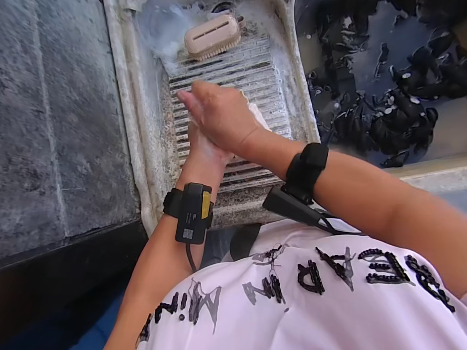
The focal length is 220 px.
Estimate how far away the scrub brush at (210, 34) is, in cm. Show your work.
Edge pixels: (186, 49), (244, 22)
Actual size across the line of sight ≈ 14.1 cm
Size in pixels = √((244 - 186)² + (49 - 22)²) = 64 px
Depth = focal length · actual size / size in pixels = 220 · 14.1 / 64 = 48.5 cm
